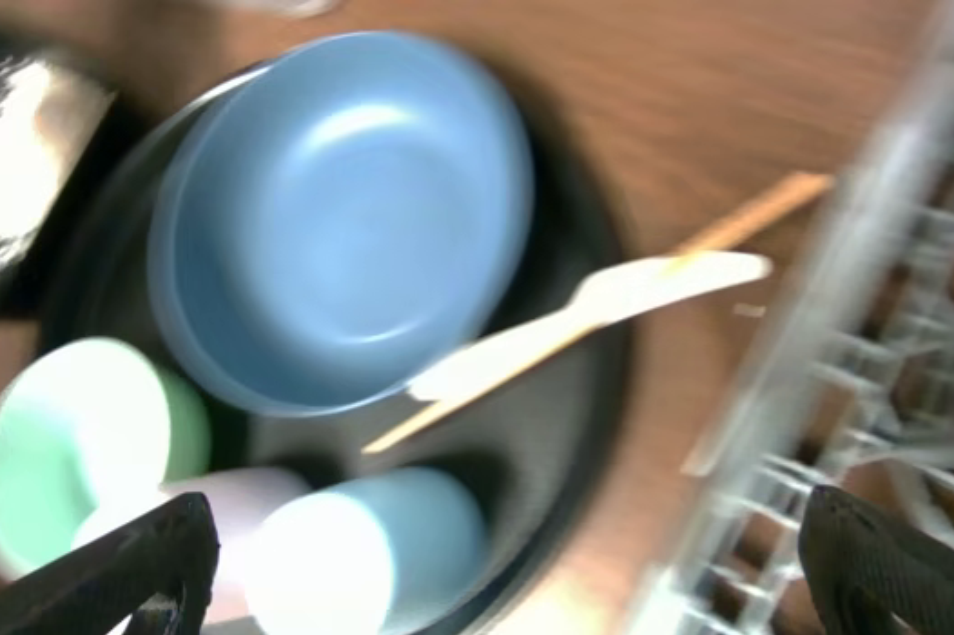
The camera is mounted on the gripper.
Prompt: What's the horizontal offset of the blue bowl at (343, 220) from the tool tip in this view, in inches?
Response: left 3.6in

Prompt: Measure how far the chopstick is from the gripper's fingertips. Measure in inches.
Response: about 10.3in

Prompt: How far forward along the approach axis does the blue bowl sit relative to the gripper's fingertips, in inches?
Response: about 10.3in

